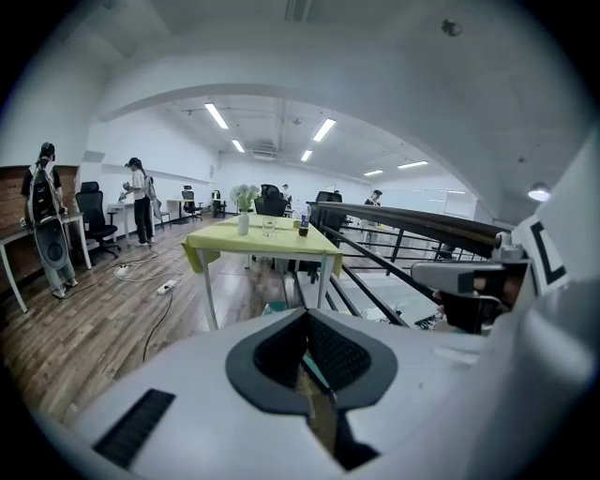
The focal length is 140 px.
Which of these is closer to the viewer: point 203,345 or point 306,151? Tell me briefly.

Point 203,345.

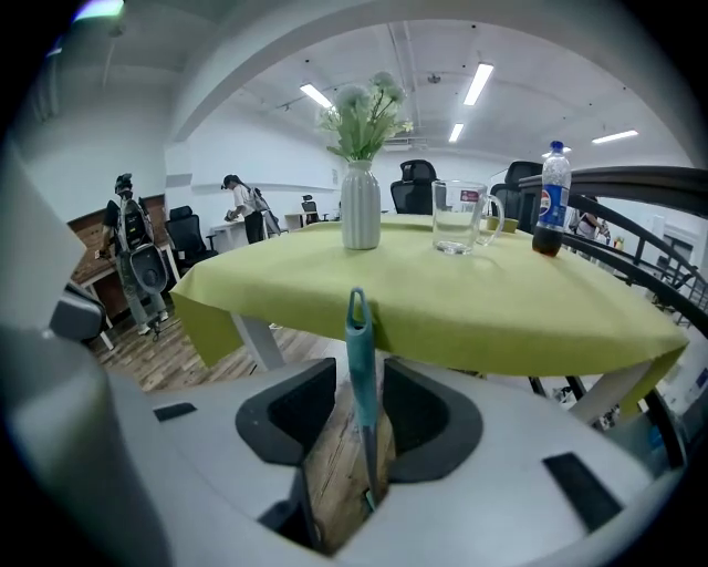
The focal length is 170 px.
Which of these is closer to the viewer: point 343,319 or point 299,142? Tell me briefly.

Point 343,319.

